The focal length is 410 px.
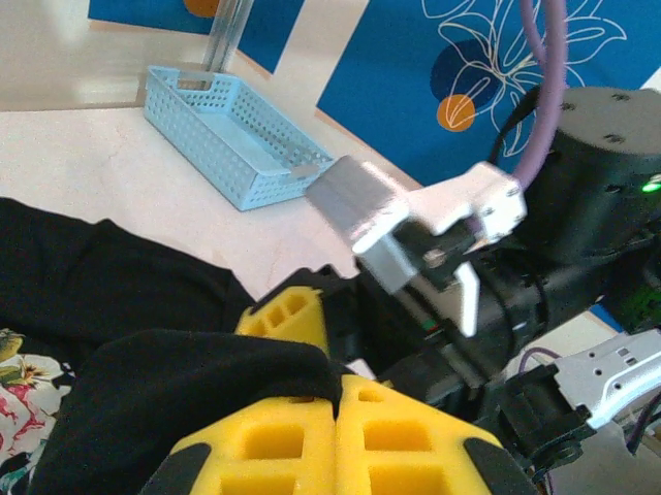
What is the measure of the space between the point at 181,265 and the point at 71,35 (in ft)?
1.273

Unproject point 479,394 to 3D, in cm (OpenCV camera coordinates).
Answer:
(5.7, 5.7, 15.5)

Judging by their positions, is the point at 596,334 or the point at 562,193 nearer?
the point at 562,193

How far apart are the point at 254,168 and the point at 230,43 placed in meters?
0.380

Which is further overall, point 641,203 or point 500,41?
point 500,41

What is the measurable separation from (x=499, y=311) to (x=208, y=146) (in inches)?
21.28

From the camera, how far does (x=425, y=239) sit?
0.132 m

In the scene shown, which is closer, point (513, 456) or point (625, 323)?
point (625, 323)

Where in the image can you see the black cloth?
[186,382]

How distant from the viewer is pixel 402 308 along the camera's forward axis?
0.180 m

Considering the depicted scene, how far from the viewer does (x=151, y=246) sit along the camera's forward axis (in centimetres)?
48.3

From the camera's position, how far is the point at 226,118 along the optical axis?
0.831 meters

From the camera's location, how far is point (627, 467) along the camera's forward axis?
0.620 metres

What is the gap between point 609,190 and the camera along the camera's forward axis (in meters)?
0.155

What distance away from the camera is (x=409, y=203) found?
131 millimetres

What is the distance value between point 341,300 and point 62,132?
559 mm

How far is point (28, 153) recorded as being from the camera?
1.654 feet

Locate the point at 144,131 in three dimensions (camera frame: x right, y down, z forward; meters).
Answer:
(-0.308, -0.190, 0.664)
